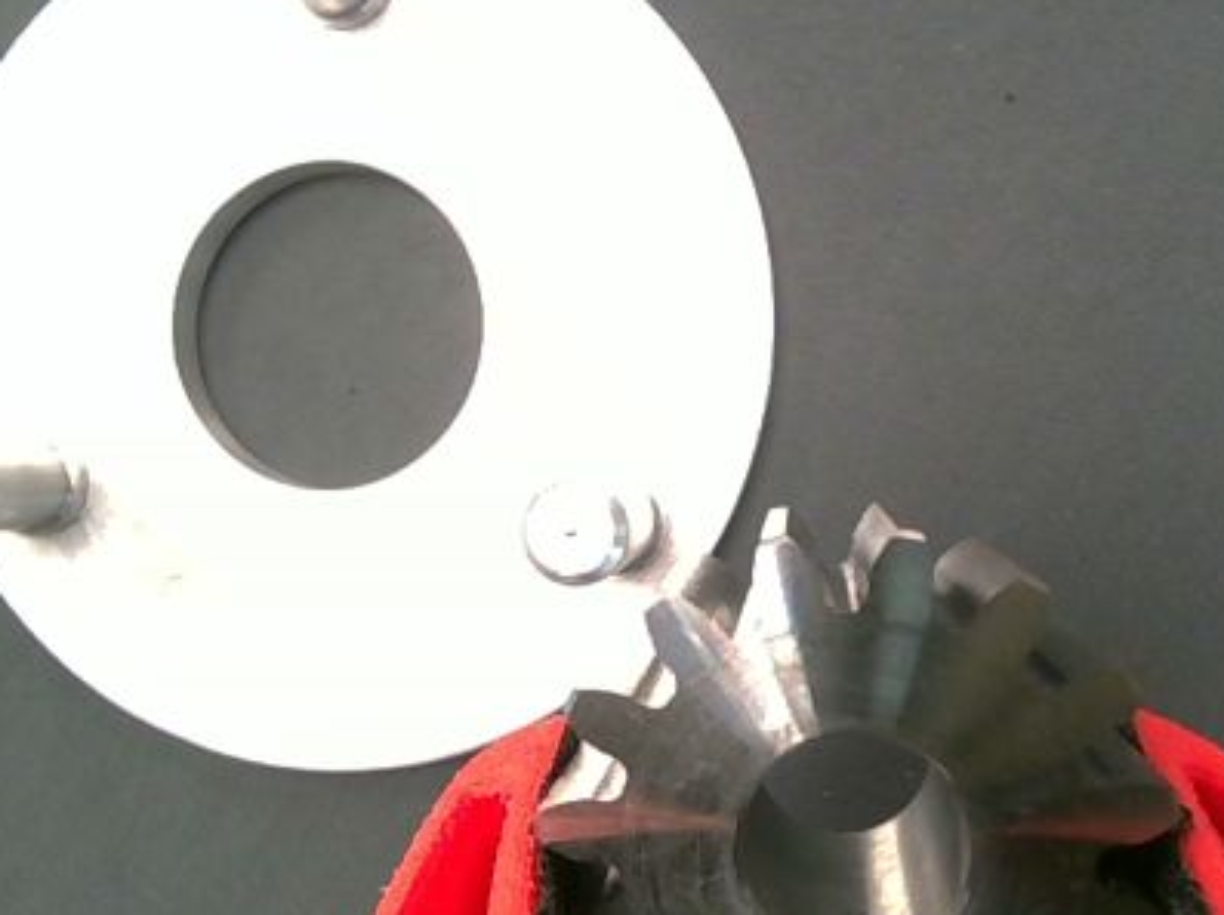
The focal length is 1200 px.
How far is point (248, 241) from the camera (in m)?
0.185
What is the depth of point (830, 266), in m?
0.178
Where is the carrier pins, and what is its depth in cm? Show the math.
Pixel: (578, 531)
Edge pixels: (591, 479), (591, 583)
Size in pixels = 583 − 479 = 104 px
Actual size ≈ 1.3 cm
Distance from the camera = focal length × actual size / size in pixels = 1200 × 1.3 / 104 = 15.0 cm
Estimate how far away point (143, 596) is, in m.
0.181
